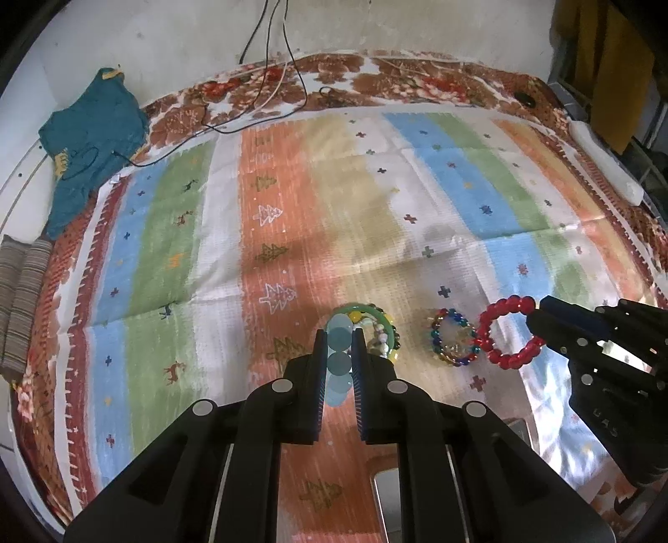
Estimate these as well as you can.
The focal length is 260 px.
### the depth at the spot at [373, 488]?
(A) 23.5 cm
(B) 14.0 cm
B

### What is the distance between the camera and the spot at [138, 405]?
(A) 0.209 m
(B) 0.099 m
A

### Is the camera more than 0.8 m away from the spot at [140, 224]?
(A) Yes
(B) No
B

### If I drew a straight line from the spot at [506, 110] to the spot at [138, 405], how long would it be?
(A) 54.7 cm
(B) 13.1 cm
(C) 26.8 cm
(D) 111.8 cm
D

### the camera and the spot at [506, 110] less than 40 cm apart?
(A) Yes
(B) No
B

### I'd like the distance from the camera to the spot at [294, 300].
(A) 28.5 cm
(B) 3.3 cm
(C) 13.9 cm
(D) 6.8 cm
A

